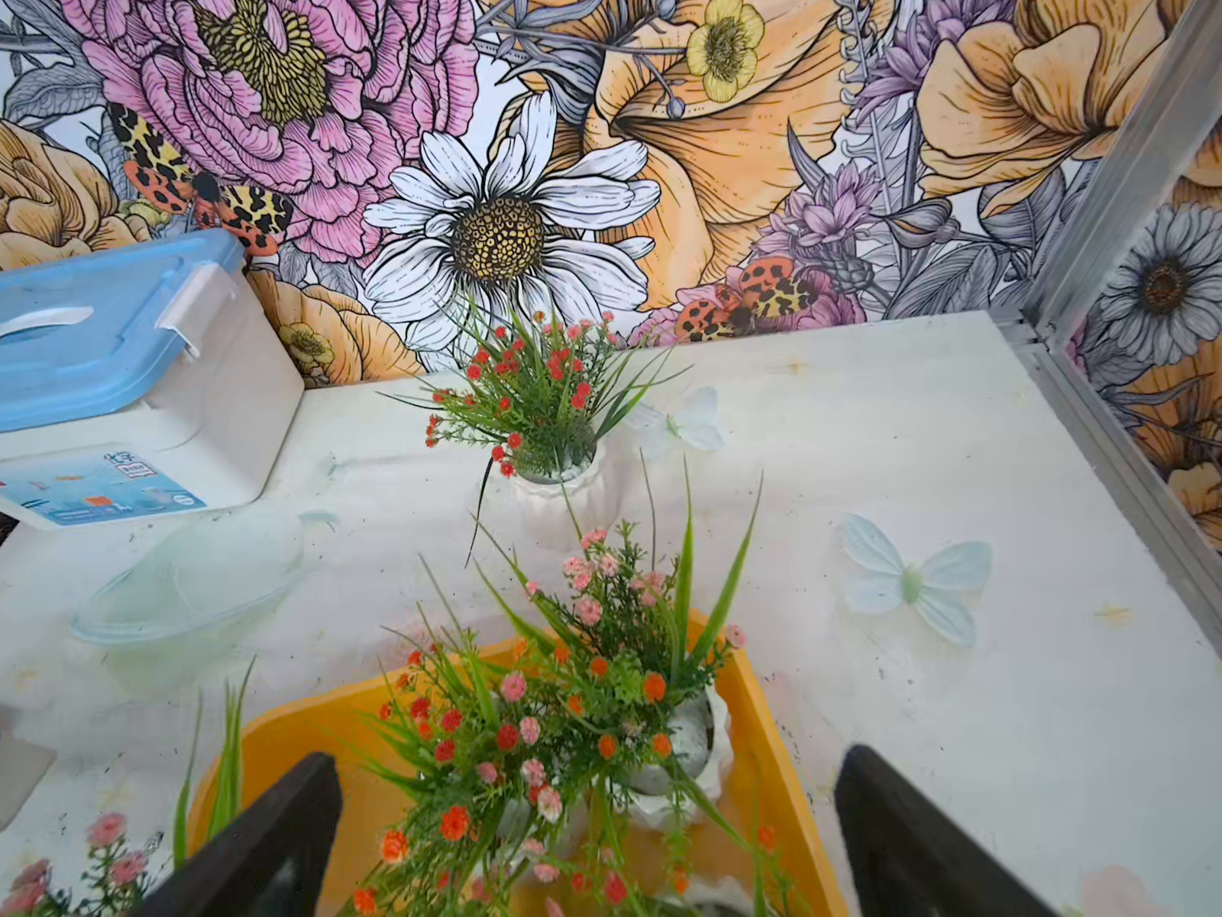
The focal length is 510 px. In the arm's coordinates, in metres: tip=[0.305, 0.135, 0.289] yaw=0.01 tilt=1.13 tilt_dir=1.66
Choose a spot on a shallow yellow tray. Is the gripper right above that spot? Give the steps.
Shallow yellow tray: at (765, 797)
Where the gripper would land: (662, 865)
Offset right in the image ~ 0.061 m
Offset up in the image ~ 0.026 m
Image right, in the arm's axes = (cos(yaw), sin(yaw)) = (cos(0.01), sin(0.01)) = (1.000, 0.010)
Image up, in the arm's axes = (-sin(yaw), cos(yaw)) = (-0.010, 1.000)
Move = offset right * image right + offset up * image up = 0.061 * (1.000, 0.010) + 0.026 * (-0.010, 1.000) = (0.061, 0.027) m
Target = tip + move = (0.305, 0.135) + (0.061, 0.027) = (0.366, 0.162) m
Distance to move = sqrt(0.061**2 + 0.027**2) = 0.067 m
Lined up (within 0.02 m)? 0.067 >= 0.02, so no
